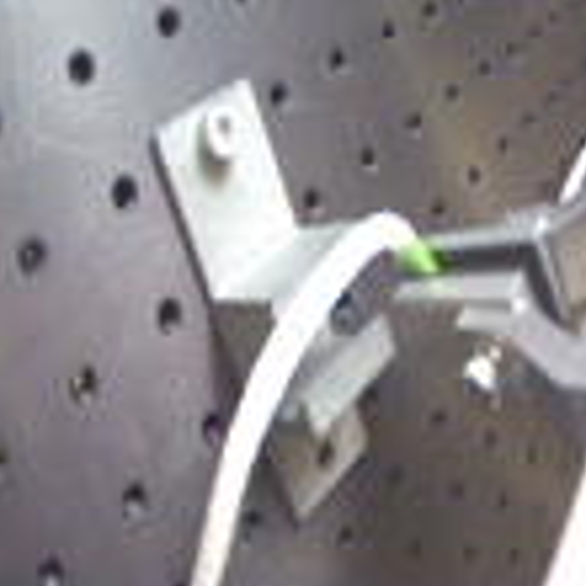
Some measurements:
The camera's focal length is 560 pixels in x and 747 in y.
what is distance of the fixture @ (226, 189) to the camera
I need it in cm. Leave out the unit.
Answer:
13.4
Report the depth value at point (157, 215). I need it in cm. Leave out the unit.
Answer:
12.7
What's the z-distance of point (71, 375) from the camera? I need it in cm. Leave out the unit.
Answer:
12.6
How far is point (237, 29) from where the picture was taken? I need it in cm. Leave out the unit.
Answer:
13.9
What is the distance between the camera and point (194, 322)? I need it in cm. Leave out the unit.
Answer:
13.3
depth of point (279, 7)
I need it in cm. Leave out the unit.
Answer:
14.7
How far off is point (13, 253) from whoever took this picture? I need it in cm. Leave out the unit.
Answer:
10.8
